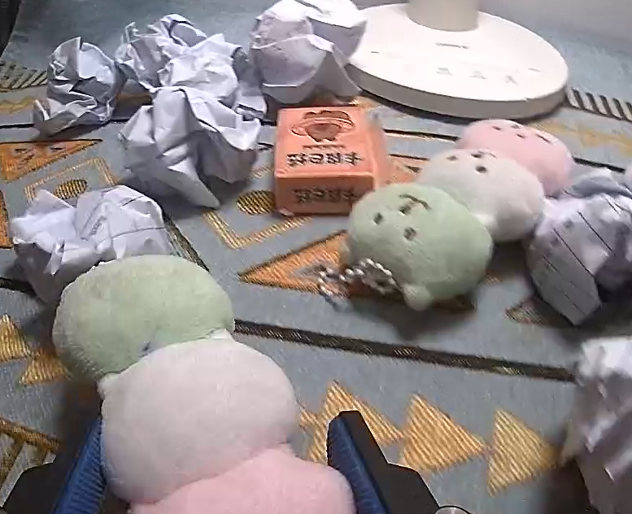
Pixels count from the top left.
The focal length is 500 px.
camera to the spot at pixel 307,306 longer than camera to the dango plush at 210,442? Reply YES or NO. YES
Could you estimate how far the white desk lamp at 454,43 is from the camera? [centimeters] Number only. 29.1
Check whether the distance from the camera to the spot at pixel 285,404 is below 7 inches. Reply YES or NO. YES
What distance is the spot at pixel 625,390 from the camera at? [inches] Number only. 3.8
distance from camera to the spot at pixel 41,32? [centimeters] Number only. 33.6
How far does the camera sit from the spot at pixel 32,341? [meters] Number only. 0.164
